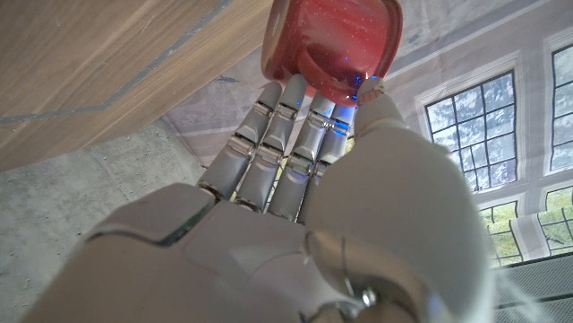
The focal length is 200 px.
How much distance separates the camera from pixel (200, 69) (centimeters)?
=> 41.7
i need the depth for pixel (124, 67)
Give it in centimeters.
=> 26.0
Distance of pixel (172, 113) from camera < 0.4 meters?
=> No
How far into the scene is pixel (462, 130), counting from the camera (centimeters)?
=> 48.0
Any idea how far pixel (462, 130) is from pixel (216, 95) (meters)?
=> 0.635
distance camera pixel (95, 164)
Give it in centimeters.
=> 48.7
